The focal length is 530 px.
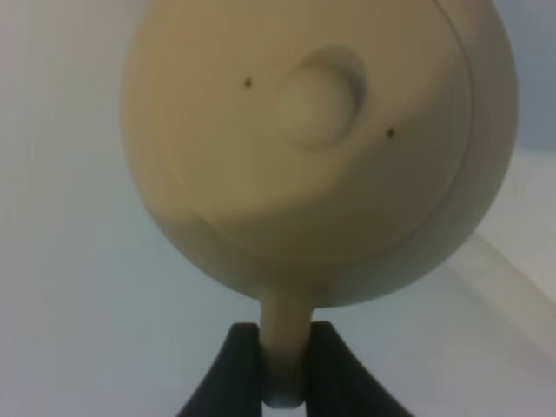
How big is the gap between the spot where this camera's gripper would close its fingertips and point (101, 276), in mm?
178

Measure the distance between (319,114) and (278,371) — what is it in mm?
52

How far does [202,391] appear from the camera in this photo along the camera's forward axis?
0.091m

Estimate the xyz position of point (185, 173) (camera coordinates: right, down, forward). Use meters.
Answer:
(-0.019, -0.008, 0.104)

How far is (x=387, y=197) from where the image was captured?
0.103 m

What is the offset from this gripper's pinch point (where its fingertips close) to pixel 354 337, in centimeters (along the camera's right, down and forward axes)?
(3.5, 3.7, 15.8)

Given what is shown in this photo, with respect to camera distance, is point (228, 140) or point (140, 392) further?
point (140, 392)

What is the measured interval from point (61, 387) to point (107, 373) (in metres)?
0.026

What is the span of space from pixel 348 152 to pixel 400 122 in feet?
0.037

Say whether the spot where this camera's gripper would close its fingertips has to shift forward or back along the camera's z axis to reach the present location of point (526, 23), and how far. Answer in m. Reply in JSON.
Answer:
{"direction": "forward", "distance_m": 0.071}

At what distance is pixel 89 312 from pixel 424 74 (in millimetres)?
235

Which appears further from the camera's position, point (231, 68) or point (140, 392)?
point (140, 392)

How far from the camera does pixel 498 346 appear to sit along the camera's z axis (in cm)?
29.4

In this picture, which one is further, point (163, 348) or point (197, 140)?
point (163, 348)

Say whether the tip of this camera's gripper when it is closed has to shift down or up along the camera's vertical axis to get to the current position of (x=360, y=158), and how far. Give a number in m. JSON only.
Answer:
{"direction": "up", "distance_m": 0.040}

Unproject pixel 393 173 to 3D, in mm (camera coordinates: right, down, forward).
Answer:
(22, -8, 102)

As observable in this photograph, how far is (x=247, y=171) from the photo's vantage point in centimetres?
10.1

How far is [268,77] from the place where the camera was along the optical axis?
0.098 metres

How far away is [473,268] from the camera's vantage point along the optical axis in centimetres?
27.5

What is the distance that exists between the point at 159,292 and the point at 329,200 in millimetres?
206

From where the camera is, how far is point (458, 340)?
28.8 cm

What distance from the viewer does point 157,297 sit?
28.8 cm

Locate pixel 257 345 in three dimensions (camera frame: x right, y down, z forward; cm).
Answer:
(-0.5, 2.7, 10.7)

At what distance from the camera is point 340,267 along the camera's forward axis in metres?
0.106
